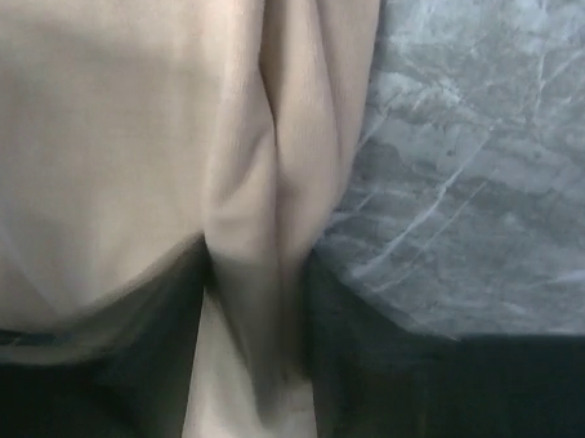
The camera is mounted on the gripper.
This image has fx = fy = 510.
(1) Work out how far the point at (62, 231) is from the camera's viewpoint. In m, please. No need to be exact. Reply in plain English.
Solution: The point at (62, 231) is at a depth of 0.16 meters.
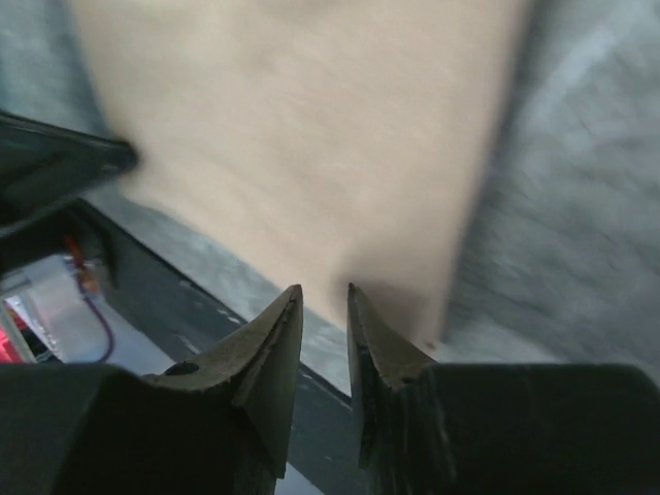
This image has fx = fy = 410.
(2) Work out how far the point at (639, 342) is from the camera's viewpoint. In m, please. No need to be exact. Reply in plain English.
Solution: The point at (639, 342) is at a depth of 0.12 meters.
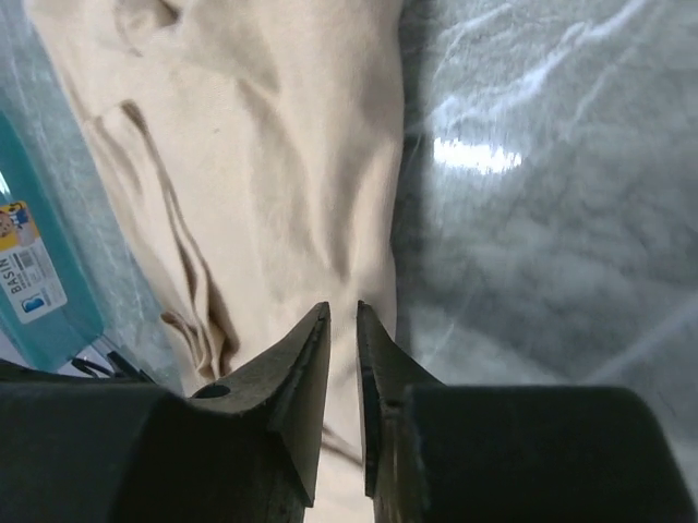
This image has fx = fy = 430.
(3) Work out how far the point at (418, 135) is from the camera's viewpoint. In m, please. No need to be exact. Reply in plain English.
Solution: The point at (418, 135) is at a depth of 0.12 meters.
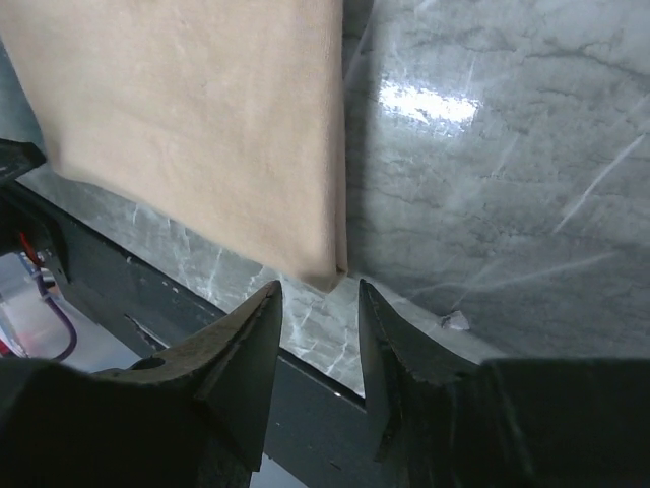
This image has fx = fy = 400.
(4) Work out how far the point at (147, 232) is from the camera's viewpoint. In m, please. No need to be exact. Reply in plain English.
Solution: The point at (147, 232) is at a depth of 0.26 meters.
